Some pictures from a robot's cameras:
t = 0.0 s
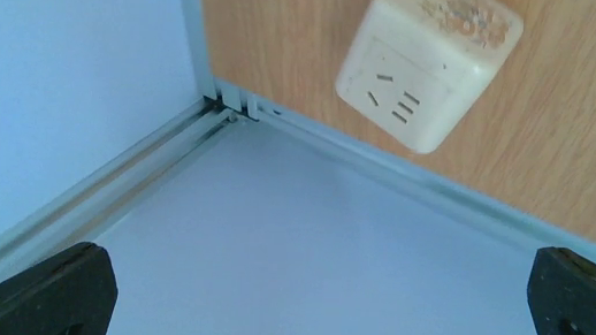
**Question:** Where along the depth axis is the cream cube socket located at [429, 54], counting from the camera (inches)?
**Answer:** approx. 6.8 in

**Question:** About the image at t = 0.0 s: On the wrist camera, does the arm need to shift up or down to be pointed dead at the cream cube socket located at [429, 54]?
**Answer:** up

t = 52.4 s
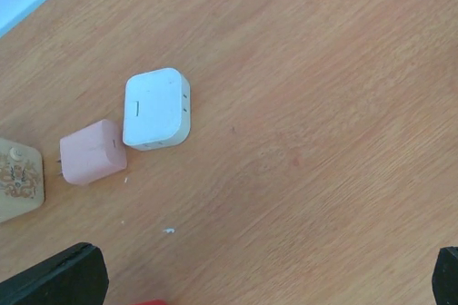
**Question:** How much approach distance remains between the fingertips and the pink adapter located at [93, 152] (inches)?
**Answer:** approx. 6.8 in

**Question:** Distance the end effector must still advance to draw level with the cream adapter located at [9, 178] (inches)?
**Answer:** approx. 6.5 in

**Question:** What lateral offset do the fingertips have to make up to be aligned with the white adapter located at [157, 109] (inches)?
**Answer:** left by 3.7 in

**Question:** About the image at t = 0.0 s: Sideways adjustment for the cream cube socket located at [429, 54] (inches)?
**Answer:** right by 1.6 in

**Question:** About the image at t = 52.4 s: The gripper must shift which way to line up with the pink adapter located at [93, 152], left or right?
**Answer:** left

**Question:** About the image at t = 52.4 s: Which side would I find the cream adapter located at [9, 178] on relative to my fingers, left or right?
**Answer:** left

